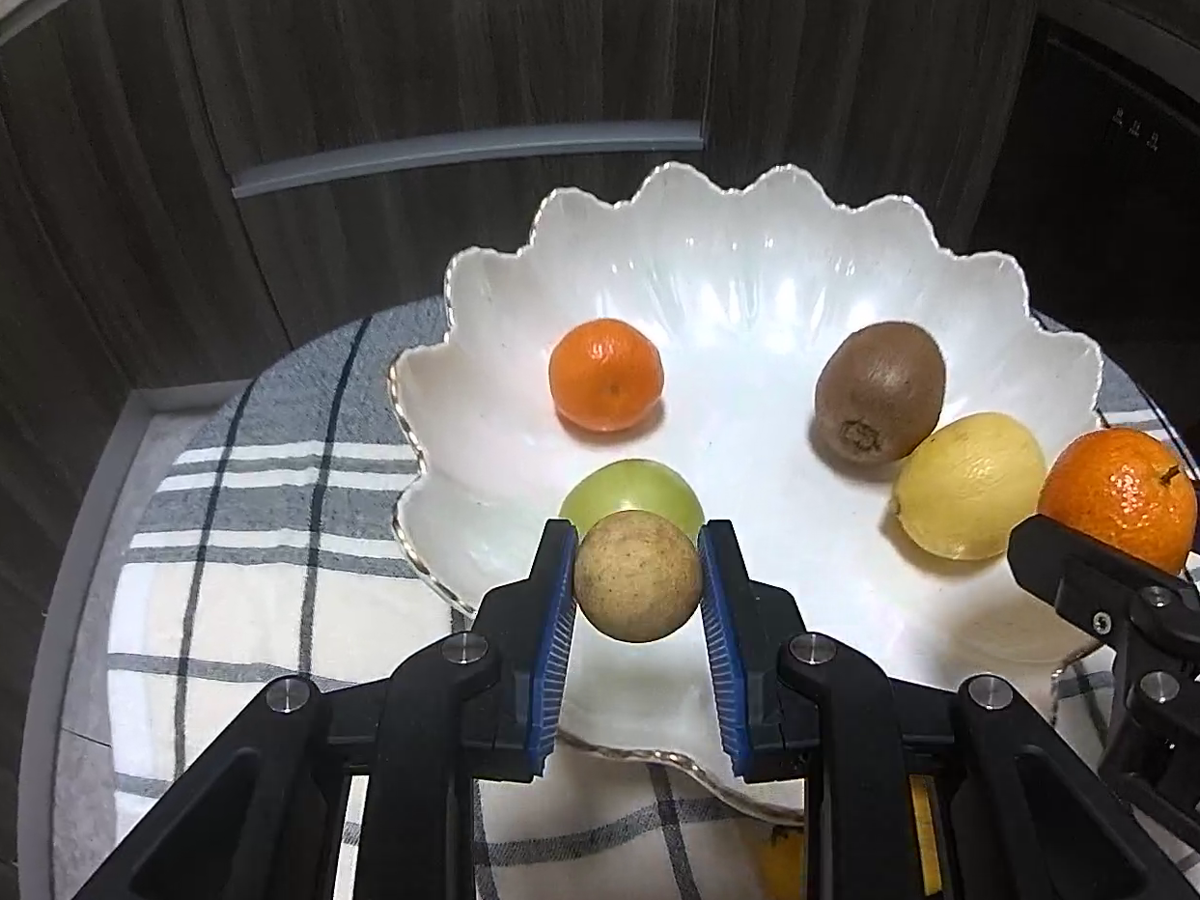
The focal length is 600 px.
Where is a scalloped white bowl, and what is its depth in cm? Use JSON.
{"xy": [740, 271], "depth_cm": 29.5}
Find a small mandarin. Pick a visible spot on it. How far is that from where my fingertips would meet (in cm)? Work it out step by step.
Where the fingertips would meet: pixel (636, 541), depth ≈ 13.1 cm
Small mandarin: pixel (605, 373), depth ≈ 22.5 cm
Forward = object depth − fingertip depth = 22.5 − 13.1 = 9.4 cm
Right of the fingertips ≈ -1.2 cm
Down from the fingertips ≈ -4.0 cm
Distance = √(forward² + right² + down²) = √(9.4² + (-1.2)² + (-4.0)²) = 10.3 cm
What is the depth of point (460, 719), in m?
0.063
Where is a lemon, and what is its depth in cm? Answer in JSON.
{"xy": [967, 486], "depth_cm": 18.3}
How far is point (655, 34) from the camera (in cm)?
55.0
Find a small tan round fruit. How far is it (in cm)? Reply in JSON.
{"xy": [638, 576], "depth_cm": 9.9}
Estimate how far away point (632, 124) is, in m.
0.626
